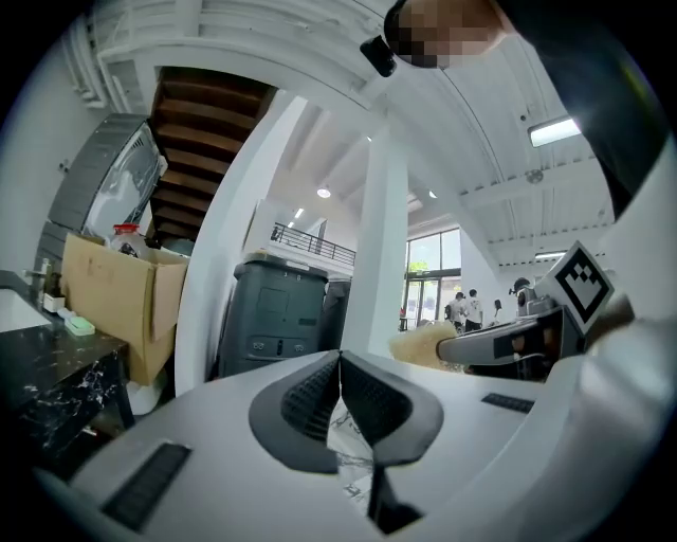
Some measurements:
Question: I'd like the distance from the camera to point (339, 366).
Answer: 0.097m

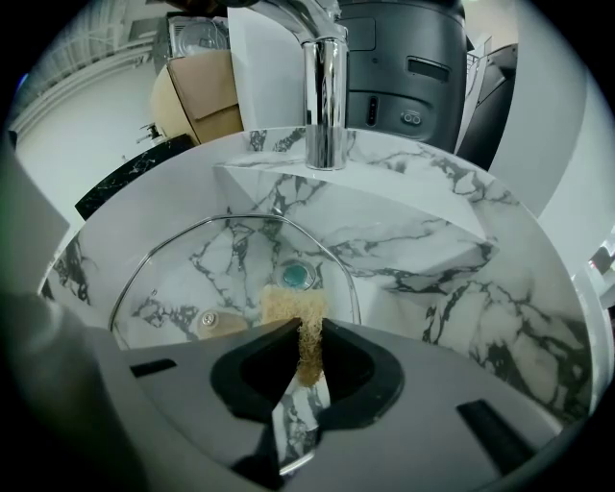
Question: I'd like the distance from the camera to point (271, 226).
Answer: 0.237m

